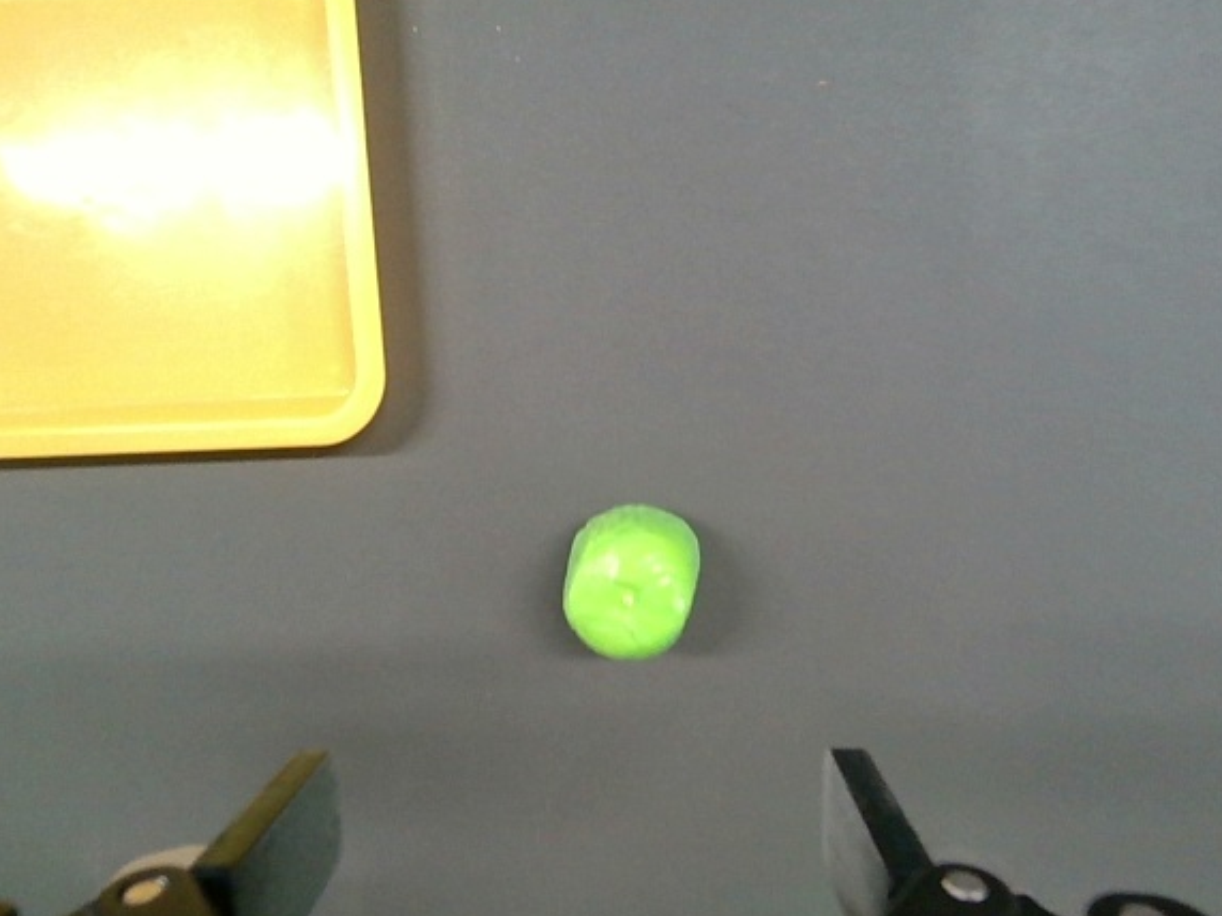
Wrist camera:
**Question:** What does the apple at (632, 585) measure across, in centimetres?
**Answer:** 6.3 centimetres

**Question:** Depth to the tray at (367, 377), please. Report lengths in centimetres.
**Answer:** 41.8 centimetres

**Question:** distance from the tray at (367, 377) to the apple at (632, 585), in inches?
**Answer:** 6.7 inches

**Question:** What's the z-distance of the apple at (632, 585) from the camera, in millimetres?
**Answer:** 383 millimetres

